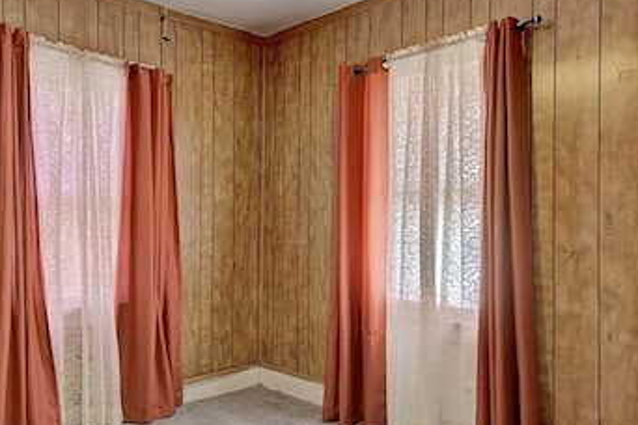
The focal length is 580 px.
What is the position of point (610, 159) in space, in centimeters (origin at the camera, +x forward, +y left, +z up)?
(267, -126, 23)

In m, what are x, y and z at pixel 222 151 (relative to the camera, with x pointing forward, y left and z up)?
(4.08, 0.69, 0.43)

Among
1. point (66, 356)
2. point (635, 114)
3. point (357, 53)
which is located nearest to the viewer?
point (635, 114)

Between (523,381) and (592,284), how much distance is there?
0.53 metres

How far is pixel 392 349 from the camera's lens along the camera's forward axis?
10.9ft

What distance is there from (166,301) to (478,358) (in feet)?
6.15

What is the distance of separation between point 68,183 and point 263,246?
158 centimetres

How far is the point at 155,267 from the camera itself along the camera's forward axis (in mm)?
3500

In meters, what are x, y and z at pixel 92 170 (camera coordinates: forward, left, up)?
(3.23, 1.30, 0.24)

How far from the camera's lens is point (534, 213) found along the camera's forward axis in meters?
2.91

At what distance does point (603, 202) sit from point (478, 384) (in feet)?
3.34

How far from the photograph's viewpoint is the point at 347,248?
3.54 m

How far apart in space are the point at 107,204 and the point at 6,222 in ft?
2.05

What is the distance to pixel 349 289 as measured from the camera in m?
3.54

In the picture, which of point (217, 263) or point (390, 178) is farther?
point (217, 263)

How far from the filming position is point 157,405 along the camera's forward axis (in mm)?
3505

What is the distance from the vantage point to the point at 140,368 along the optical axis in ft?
11.3

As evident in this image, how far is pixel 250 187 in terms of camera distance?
4257 mm

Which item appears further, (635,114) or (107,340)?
(107,340)

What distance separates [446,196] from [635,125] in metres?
0.90

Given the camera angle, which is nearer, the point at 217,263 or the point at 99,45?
the point at 99,45

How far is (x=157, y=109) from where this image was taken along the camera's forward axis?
3.55 meters

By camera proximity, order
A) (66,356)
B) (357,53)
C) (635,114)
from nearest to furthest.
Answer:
(635,114), (66,356), (357,53)
